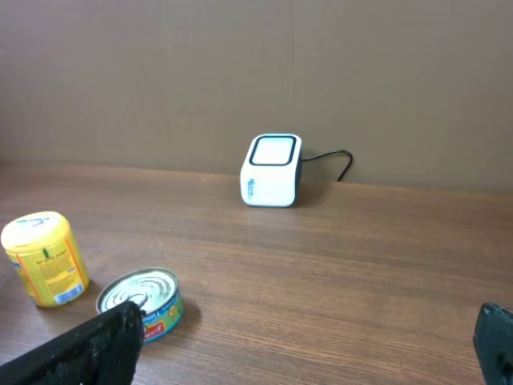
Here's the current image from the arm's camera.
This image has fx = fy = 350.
**Of the two ends of the x-interval covering the tin can located at (149,287) and the yellow can located at (37,240), which, left or right, is set by the tin can located at (149,287)?
A) left B) right**
B) right

**If the gripper and the yellow can located at (37,240) were listed in the camera's left-to-right order, would the yellow can located at (37,240) come last?
A) no B) yes**
A) no

**Which way, left or right, should a helper shove the tin can located at (149,287), as seen by the camera, so the gap between it and the gripper shrinks?
A) left B) right**
B) right

